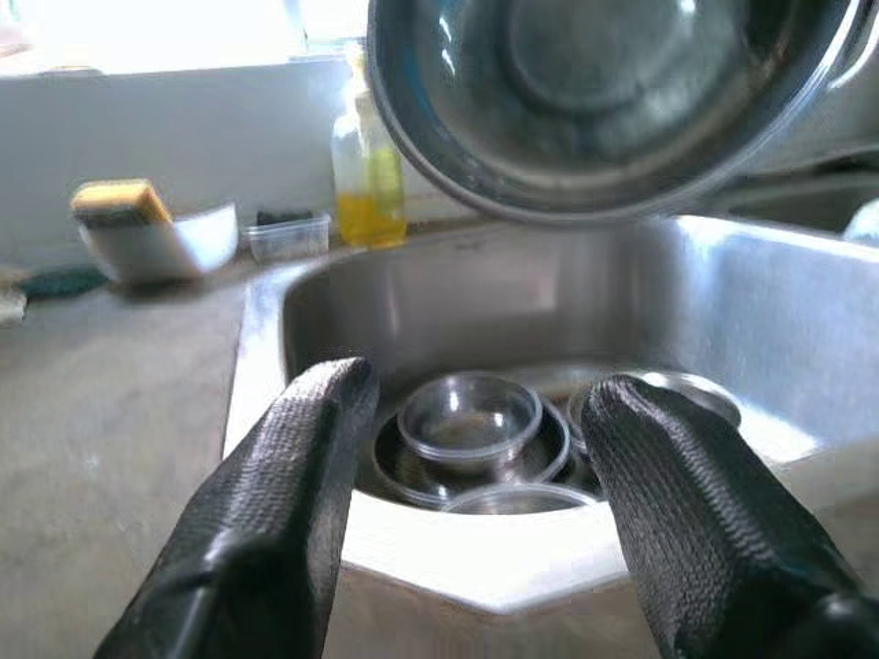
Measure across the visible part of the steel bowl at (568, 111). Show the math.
Physical size: about 13.2 cm
Endpoints: (381, 111), (801, 111)
Size in the image = 801 - 381 = 420 px
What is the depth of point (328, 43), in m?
0.67
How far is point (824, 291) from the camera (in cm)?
46.8
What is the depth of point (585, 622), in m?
0.14
